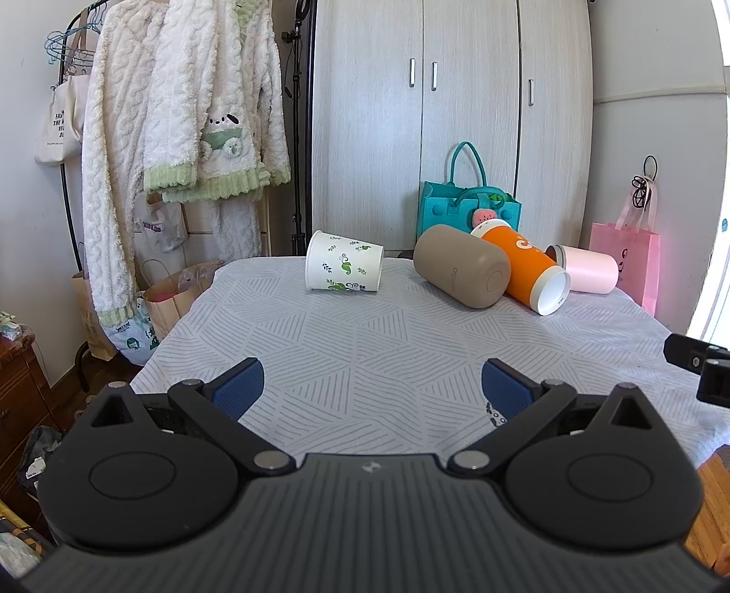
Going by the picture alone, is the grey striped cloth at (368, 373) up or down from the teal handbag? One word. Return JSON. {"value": "down"}
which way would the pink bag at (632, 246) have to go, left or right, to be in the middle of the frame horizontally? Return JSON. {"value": "left"}
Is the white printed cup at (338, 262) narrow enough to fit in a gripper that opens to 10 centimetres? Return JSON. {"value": true}
